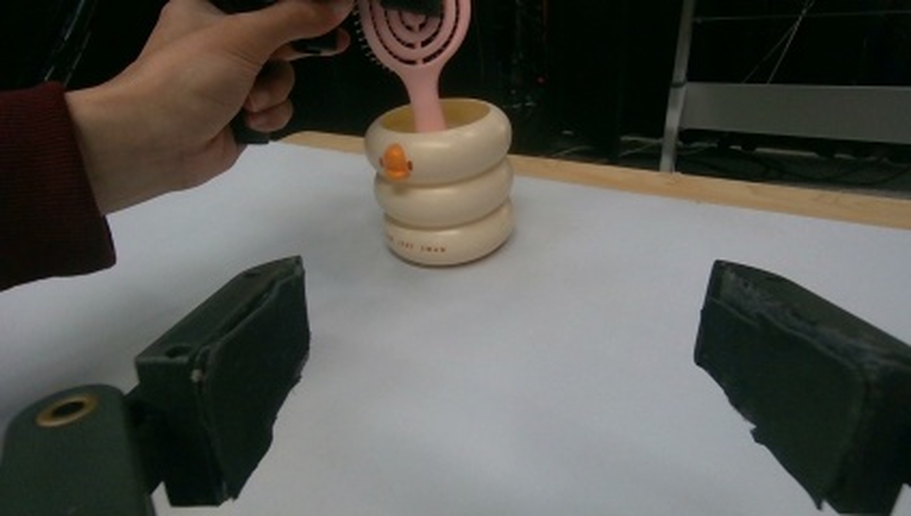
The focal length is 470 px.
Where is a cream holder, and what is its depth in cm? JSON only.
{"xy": [443, 170], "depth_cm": 29.6}
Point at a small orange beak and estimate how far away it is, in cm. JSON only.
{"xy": [394, 162], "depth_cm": 29.3}
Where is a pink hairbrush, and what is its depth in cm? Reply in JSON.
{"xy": [413, 37], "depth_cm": 28.7}
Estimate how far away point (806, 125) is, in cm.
138.6
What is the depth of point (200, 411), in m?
0.062
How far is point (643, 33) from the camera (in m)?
1.598
